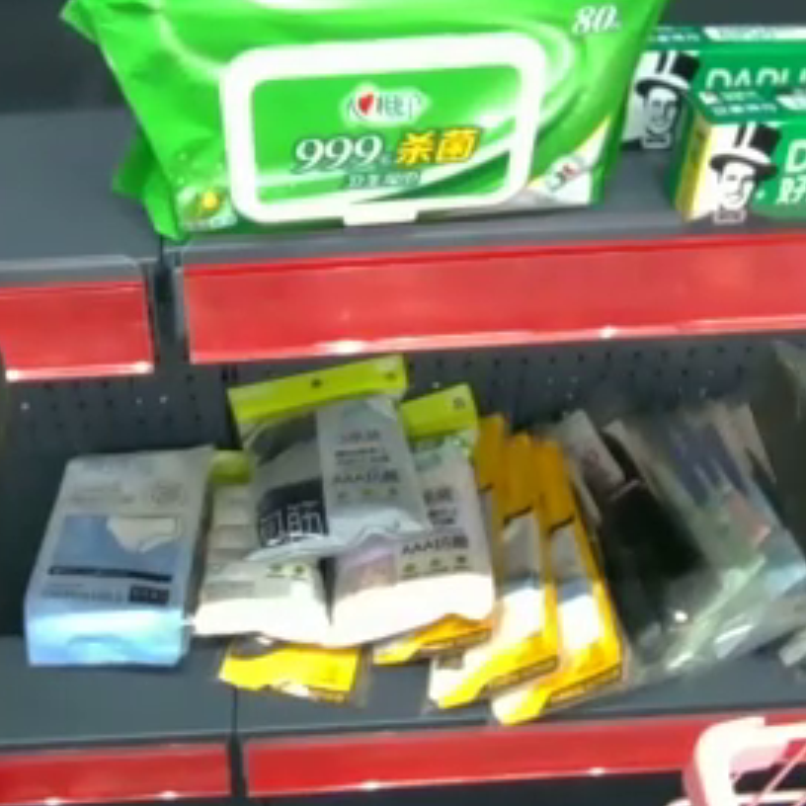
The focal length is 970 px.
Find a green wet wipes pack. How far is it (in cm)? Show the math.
Pixel: (377, 72)
Endpoints: (122, 91), (639, 54)
Span in pixels = sqrt((639 - 122)**2 + (91 - 54)**2) = 518 px
Physical span ~ 19.2 cm
Distance = focal length * physical span / span in pixels = 970 * 19.2 / 518 = 36.0 cm
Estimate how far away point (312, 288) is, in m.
0.401
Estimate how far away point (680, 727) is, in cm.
75.7
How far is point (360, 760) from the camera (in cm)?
73.1
